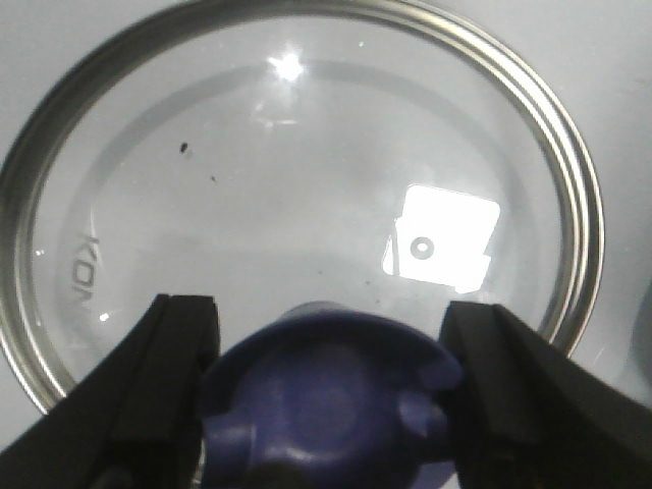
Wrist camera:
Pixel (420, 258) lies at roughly 17.5 cm from the camera.
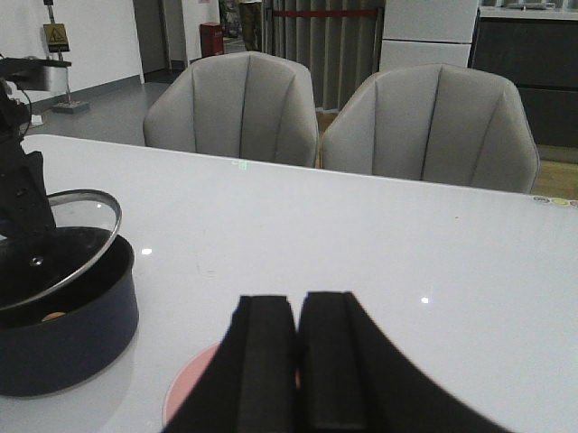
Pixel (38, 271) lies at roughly 42.1 cm from the camera.
